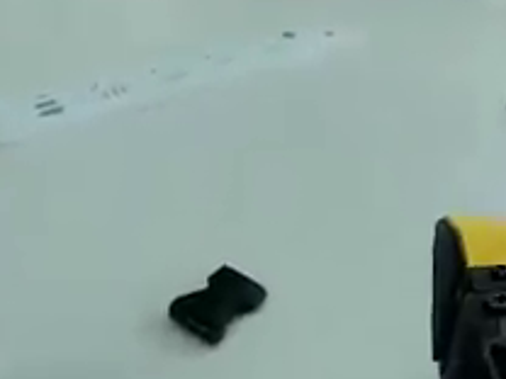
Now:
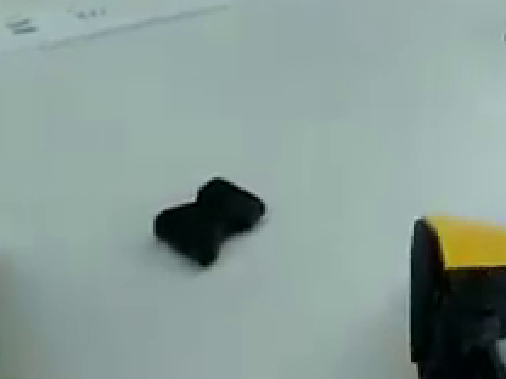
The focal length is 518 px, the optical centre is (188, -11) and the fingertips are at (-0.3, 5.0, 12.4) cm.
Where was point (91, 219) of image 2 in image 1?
[110, 302]
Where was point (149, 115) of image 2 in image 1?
[165, 200]
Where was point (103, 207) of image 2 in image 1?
[117, 289]
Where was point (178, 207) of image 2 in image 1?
[190, 294]
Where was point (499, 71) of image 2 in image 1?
out of view
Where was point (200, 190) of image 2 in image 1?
[210, 277]
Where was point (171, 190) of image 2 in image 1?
[183, 275]
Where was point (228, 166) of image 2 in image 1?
[236, 256]
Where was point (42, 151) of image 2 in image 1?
[66, 236]
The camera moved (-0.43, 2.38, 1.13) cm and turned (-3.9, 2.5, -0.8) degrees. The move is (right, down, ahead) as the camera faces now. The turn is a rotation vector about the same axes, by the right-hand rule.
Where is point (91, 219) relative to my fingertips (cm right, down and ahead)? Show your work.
Match in image 1: (110, 302)
Lens distortion: too large to triangulate
Depth by eye ≈ 13.9 cm
Right of the camera ≈ -2.8 cm
Down from the camera ≈ 6.8 cm
Offset = (right, down, depth) - fingertips = (-2.8, 6.8, 13.9) - (-0.3, 5.0, 12.4) = (-2.5, 1.8, 1.5) cm
Between the fingers? maybe
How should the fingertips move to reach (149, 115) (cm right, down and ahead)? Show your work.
Match in image 1: (165, 200)
Lens distortion: too large to triangulate
Depth by eye ≈ 19.6 cm
Right of the camera = (x - centre x) · depth / focal length = (149 - 188) · 19.6 / 518 = -1.5 cm
Down from the camera = (y - centre y) · depth / focal length = (115 - (-11)) · 19.6 / 518 = 4.8 cm
Offset = (right, down, depth) - fingertips = (-1.5, 4.8, 19.6) - (-0.3, 5.0, 12.4) = (-1.2, -0.2, 7.2) cm
Between the fingers? no
